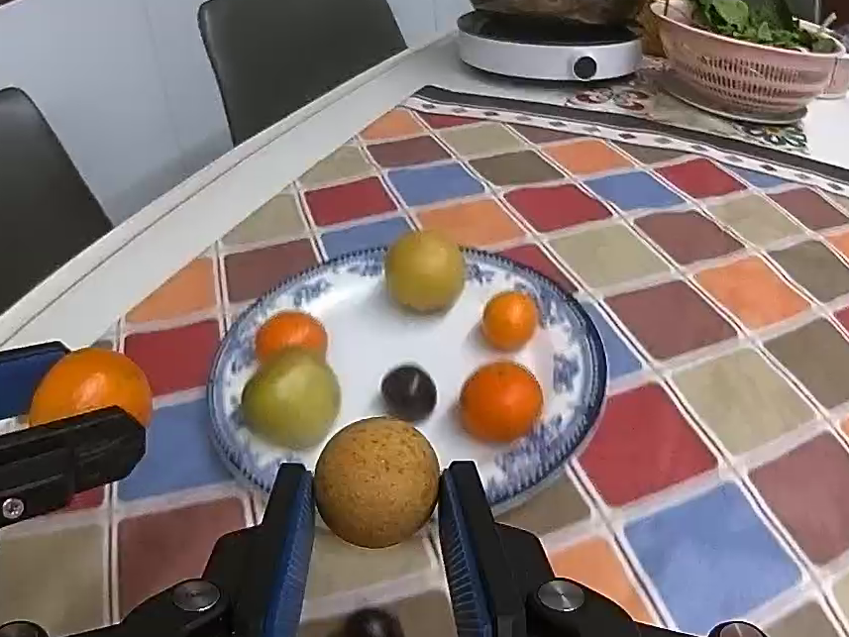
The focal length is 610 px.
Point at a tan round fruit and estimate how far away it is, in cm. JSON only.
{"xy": [374, 481], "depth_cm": 11.3}
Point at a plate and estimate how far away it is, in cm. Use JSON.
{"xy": [342, 293], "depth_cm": 38.7}
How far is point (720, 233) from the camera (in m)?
0.408
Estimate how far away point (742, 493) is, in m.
0.244
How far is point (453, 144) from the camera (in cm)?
56.6
